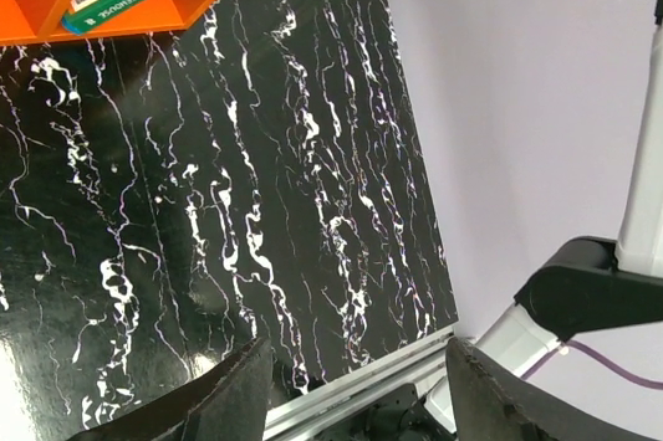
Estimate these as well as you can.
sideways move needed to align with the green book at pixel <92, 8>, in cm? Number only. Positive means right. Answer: -23.5
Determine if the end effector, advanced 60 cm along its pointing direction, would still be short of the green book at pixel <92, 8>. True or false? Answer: False
